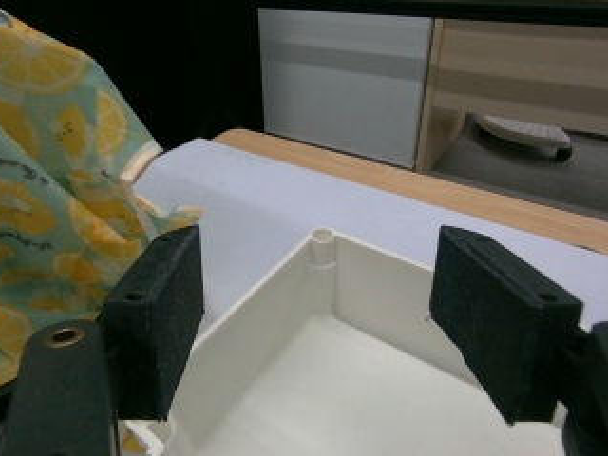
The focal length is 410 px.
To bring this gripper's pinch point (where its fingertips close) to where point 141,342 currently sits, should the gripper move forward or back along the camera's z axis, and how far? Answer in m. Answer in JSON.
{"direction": "back", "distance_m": 0.045}

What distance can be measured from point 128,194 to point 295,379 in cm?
17.9

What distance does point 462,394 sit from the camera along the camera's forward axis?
296 millimetres

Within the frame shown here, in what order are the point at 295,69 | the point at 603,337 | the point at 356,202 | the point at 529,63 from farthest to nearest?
the point at 295,69, the point at 529,63, the point at 356,202, the point at 603,337

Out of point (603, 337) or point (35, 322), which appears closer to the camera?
point (603, 337)

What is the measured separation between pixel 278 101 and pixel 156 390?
5.975ft

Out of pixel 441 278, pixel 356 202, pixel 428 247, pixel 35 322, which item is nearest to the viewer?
pixel 441 278

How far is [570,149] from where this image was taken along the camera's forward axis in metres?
1.766

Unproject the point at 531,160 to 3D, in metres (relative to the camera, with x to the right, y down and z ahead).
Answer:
(0.953, -0.284, 1.781)

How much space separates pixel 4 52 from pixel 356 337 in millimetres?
294

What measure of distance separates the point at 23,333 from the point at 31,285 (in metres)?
0.029

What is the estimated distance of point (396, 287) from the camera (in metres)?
0.306

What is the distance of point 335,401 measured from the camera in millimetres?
291

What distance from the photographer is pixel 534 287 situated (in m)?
0.075

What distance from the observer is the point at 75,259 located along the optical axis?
23.1cm

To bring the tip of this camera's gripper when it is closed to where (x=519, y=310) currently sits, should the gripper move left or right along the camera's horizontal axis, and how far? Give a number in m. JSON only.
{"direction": "right", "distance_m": 0.035}

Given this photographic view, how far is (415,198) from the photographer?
20.81 inches

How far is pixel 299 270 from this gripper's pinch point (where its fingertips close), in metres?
0.199

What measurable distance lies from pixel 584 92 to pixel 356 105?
0.723 meters

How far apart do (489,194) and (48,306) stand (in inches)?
19.27

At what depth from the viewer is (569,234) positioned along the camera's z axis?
46.2 cm

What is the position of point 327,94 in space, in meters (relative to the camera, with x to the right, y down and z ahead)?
(0.093, -0.534, 1.650)

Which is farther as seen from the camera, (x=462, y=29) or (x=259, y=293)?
(x=462, y=29)

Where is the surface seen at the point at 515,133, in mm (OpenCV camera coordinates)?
(896, -399, 1792)

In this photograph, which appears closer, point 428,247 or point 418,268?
point 418,268

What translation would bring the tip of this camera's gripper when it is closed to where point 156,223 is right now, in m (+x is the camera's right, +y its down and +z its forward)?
(-0.094, -0.009, 0.137)

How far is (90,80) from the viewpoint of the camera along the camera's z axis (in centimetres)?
21.1
